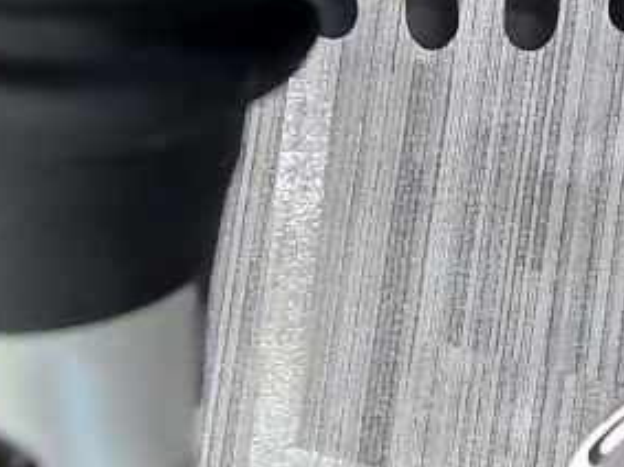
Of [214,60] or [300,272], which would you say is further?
[300,272]

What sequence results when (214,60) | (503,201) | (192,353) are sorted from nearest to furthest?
1. (214,60)
2. (192,353)
3. (503,201)

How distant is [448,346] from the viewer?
62.7cm

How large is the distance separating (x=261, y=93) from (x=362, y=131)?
0.583 metres

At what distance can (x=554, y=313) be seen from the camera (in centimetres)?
57.7

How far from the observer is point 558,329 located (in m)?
0.576

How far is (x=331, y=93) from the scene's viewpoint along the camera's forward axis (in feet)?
2.145

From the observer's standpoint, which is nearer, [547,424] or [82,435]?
[82,435]

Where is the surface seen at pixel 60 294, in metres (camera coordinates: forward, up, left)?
(0.075, -0.006, 0.025)

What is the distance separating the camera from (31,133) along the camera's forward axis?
61mm

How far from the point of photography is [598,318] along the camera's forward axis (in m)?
0.560

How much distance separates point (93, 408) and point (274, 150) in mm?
621

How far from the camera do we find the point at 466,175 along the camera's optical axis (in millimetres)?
598

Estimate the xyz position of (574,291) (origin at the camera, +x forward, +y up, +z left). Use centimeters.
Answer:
(56.6, -5.2, -22.8)

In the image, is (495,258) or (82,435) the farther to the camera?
(495,258)

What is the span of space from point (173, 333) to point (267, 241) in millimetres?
629

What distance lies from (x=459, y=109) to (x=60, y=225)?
0.559m

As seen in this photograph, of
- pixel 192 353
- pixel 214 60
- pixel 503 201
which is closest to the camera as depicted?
pixel 214 60

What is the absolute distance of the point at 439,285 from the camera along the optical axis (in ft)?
2.043

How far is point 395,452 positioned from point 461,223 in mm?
231

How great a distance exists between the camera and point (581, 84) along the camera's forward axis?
544 millimetres

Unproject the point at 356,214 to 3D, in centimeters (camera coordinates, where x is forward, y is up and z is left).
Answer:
(65.7, 1.9, -4.4)
